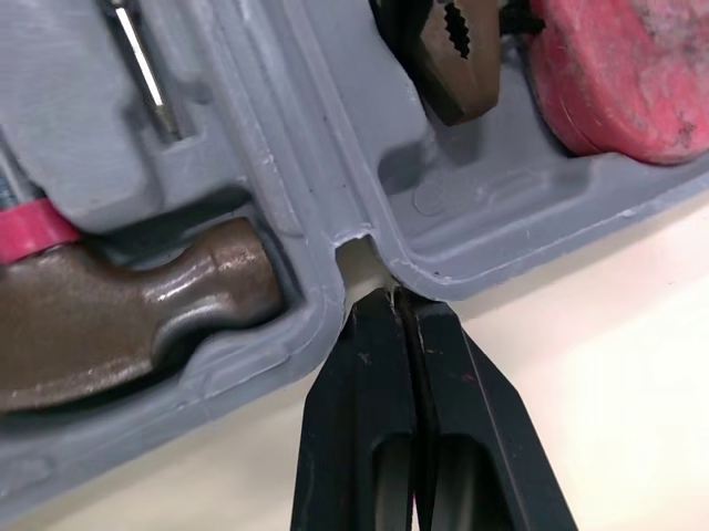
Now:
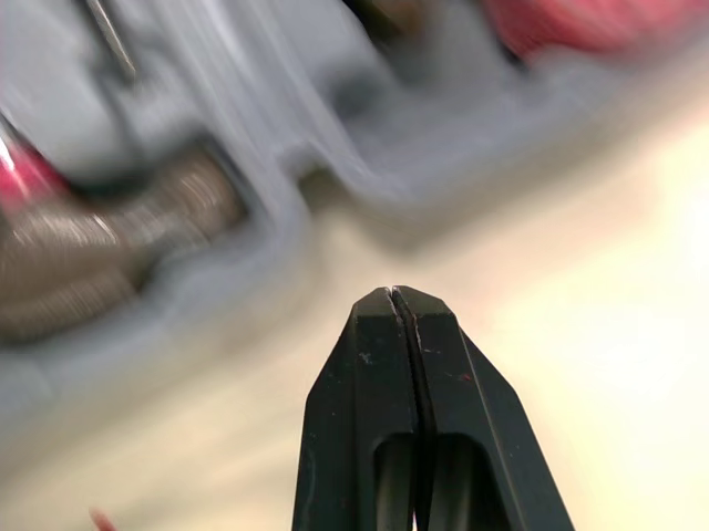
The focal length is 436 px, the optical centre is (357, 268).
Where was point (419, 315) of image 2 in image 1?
on the gripper
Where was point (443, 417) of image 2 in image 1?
on the gripper
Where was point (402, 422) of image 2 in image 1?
on the gripper
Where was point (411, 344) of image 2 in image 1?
on the gripper
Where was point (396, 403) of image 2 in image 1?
on the gripper
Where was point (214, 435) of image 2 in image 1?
out of view
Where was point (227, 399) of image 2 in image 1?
out of view
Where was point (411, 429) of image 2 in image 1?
on the gripper
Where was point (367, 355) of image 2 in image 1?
on the gripper
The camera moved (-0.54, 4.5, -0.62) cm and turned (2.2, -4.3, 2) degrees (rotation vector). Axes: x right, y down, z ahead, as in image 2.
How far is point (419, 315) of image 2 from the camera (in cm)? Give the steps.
In image 1: it moves with the camera, so can't triangulate
Depth by eye ≈ 7.7 cm
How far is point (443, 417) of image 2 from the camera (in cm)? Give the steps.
In image 1: it moves with the camera, so can't triangulate
Depth by eye ≈ 5.9 cm
